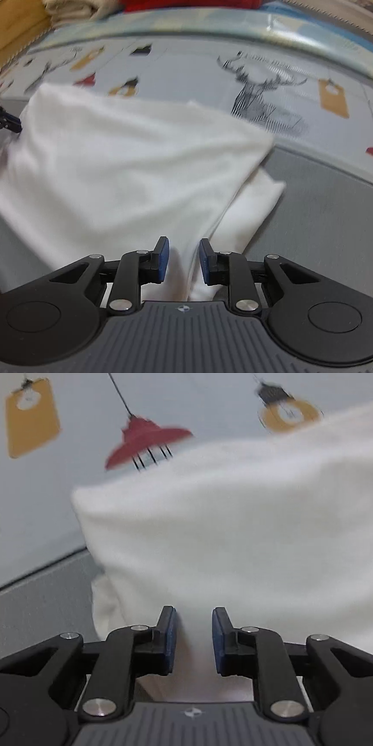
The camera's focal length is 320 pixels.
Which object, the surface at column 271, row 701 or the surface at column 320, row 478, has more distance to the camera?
the surface at column 320, row 478

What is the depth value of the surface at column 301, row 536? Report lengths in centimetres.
19.5 centimetres

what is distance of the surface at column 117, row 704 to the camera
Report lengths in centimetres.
6.5 centimetres

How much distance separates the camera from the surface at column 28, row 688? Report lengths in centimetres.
6.6 centimetres

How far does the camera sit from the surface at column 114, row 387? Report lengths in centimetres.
29.6 centimetres

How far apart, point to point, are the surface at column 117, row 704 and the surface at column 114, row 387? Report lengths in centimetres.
31.9 centimetres

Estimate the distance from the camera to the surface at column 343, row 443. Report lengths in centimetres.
23.2 centimetres

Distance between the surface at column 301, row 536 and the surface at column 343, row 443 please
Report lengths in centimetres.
10.6 centimetres

